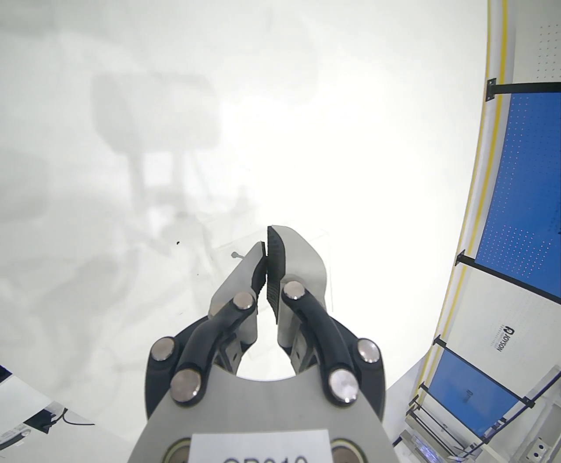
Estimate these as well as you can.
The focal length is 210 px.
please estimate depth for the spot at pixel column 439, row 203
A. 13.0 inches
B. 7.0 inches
A
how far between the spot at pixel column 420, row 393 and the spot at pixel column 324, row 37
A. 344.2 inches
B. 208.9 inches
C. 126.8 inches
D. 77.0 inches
B
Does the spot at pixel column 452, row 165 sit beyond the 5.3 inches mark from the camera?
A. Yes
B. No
A
